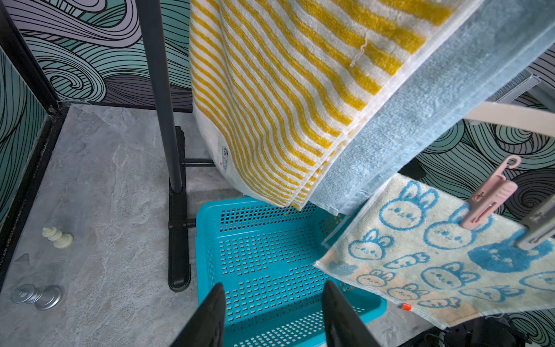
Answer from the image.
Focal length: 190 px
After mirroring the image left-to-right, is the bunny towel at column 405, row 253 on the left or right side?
left
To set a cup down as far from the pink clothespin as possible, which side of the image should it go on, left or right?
left
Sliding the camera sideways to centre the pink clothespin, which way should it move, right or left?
right
